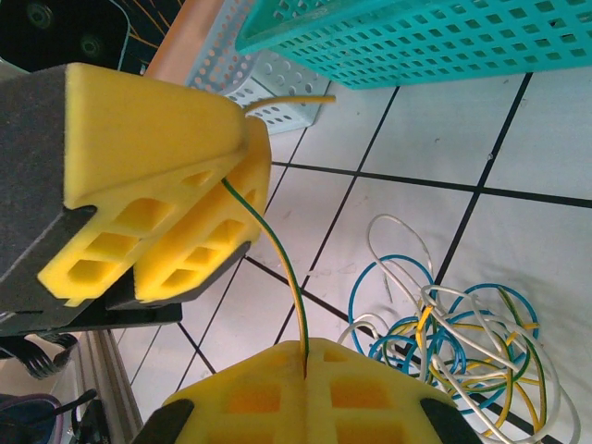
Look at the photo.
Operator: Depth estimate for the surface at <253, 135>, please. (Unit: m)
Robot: I'd estimate 0.091 meters.
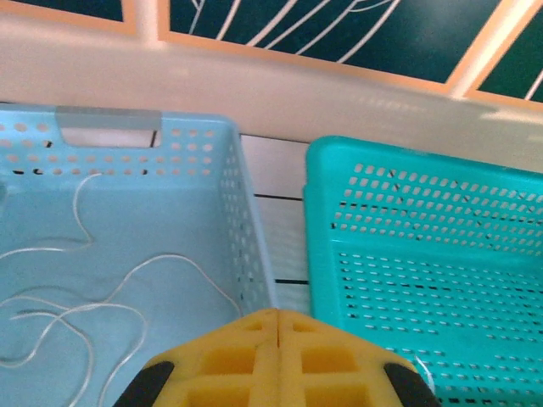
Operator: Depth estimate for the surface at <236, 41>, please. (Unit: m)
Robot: I'd estimate 0.333 meters.
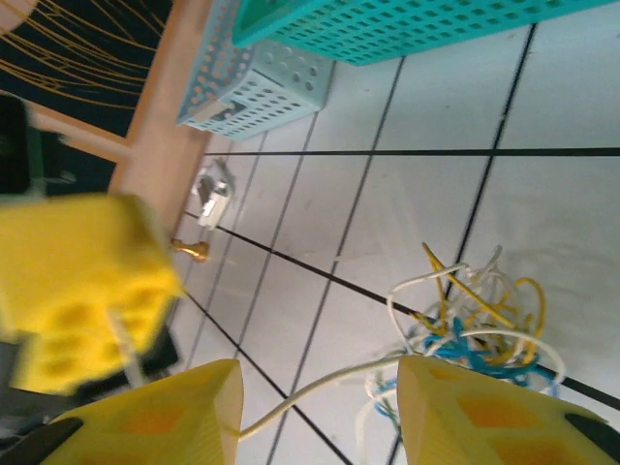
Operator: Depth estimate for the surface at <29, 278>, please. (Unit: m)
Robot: I'd estimate 0.088 meters.
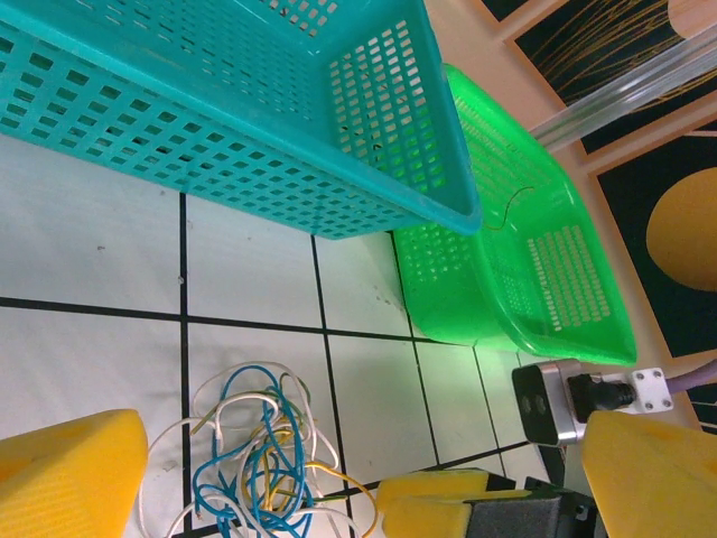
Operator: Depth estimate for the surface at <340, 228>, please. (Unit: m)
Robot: I'd estimate 0.302 meters.
